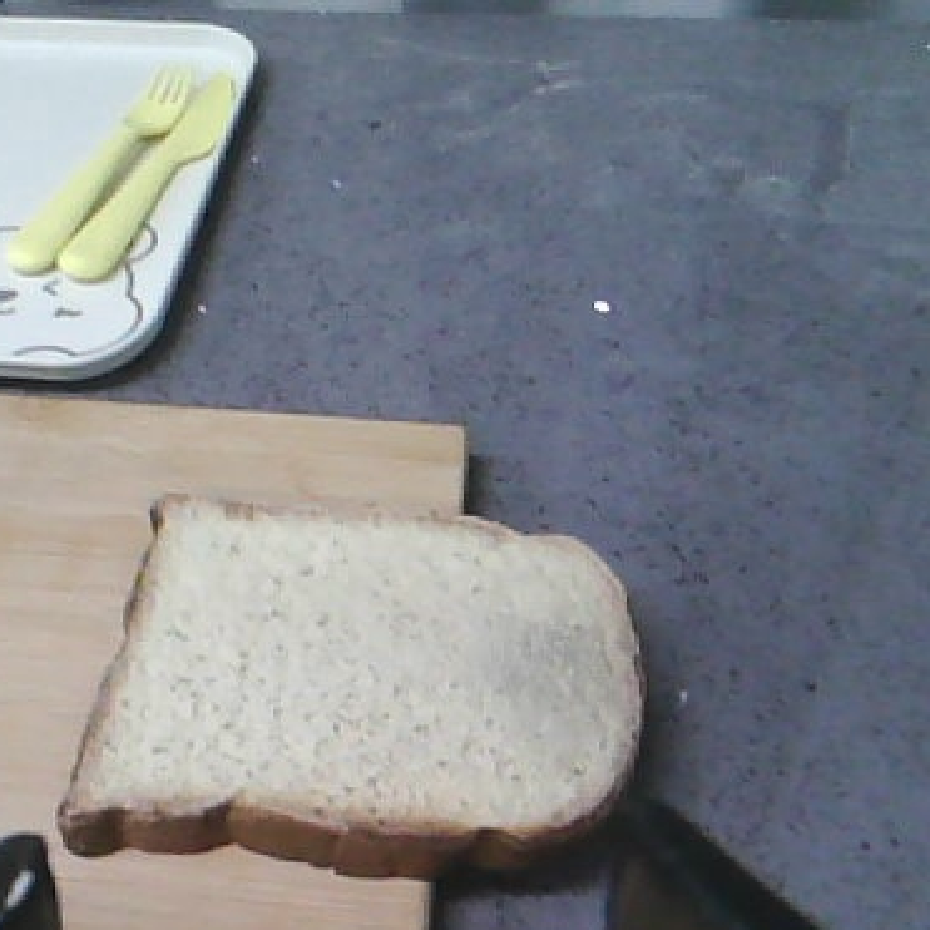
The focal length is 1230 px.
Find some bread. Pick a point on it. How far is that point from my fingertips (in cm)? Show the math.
Where the fingertips would meet: at (352, 911), depth ~ 11.7 cm
Bread: at (369, 695), depth ~ 31.1 cm
Ahead = object depth - fingertip depth = 31.1 - 11.7 = 19.4 cm
Right of the fingertips ~ 0.9 cm
Down from the fingertips ~ -0.1 cm
Total distance = sqrt(ahead**2 + right**2 + down**2) = sqrt(19.4**2 + 0.9**2 + (-0.1)**2) = 19.4 cm
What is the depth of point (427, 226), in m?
0.516
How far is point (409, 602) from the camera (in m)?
0.330
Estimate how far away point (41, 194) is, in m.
0.536
